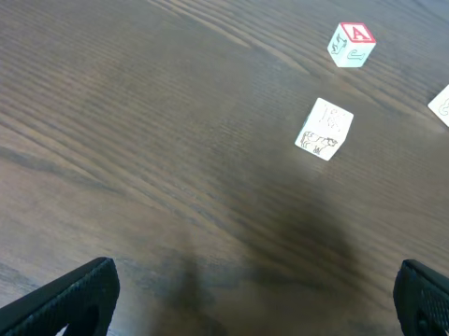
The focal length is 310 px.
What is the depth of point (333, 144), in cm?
22.2
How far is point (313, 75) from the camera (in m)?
0.290
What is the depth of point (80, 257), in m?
0.169
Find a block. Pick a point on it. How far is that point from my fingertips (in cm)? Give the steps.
Where the fingertips would meet: pixel (250, 276), depth ≈ 9.5 cm
Block: pixel (323, 134), depth ≈ 21.9 cm
Ahead = object depth - fingertip depth = 21.9 - 9.5 = 12.4 cm
Right of the fingertips ≈ 5.1 cm
Down from the fingertips ≈ -5.8 cm
Total distance = √(ahead² + right² + down²) = √(12.4² + 5.1² + (-5.8)²) = 14.6 cm
